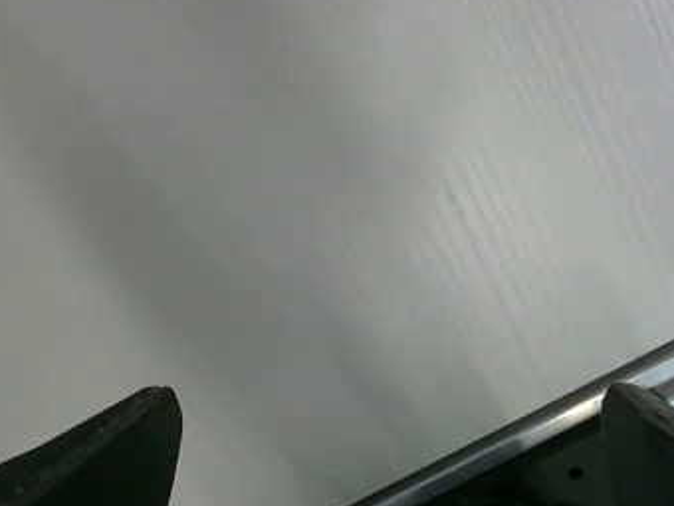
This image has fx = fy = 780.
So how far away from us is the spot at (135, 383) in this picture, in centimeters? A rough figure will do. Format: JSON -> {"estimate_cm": 32}
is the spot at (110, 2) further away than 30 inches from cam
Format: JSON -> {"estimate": false}
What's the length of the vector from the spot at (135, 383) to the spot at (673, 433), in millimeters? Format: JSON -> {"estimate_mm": 253}
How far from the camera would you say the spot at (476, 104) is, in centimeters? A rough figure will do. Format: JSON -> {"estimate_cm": 29}
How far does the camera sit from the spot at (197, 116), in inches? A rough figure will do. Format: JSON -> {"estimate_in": 11}
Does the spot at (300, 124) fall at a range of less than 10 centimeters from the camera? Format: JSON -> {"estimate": false}
